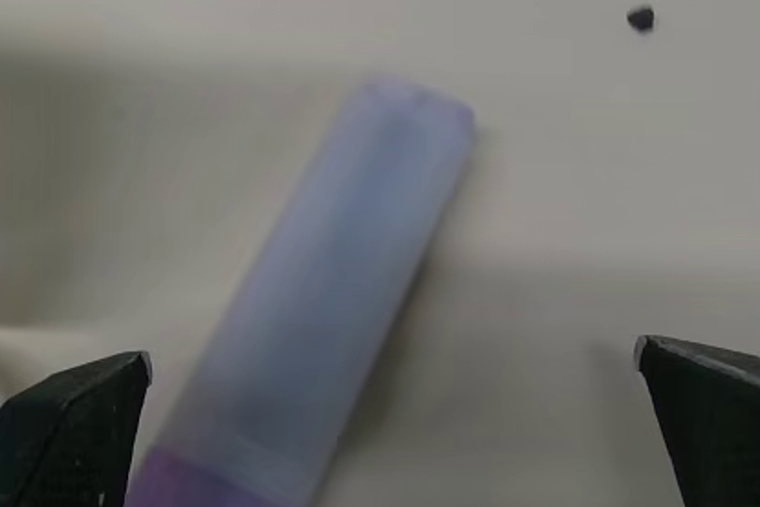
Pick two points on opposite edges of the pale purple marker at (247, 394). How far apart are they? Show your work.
Physical span ≈ 2.8 cm
Endpoints: (195, 368), (337, 439)
Span in pixels = √((337 - 195)² + (439 - 368)²) = 159 px
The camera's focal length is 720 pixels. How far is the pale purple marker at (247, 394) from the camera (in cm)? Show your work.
Depth = focal length × physical span / span in pixels = 720 × 2.8 / 159 = 12.7 cm
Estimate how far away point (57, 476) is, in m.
0.070
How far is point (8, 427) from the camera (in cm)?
7.1
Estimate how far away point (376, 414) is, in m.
0.128
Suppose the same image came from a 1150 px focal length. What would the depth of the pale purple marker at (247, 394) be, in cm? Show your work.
Depth = focal length × physical span / span in pixels = 1150 × 2.8 / 159 = 20.3 cm
